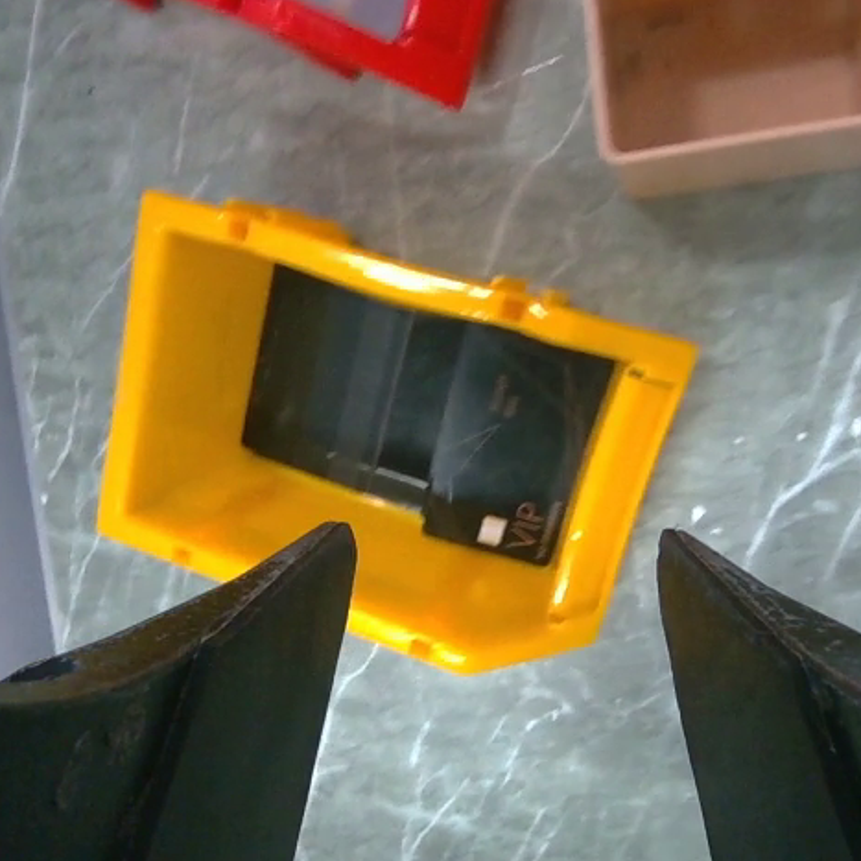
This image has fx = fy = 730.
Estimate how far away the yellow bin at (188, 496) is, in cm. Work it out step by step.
True span ≈ 18.2 cm
Opposite edges: (124, 345), (629, 527)
Span in the image = √((629 − 124)² + (527 − 345)²) = 537 px
Distance = focal length × true span ÷ span in the image = 730 × 18.2 ÷ 537 = 24.7 cm
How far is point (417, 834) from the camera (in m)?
0.351
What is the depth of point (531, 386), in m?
0.276
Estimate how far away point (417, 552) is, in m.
0.282
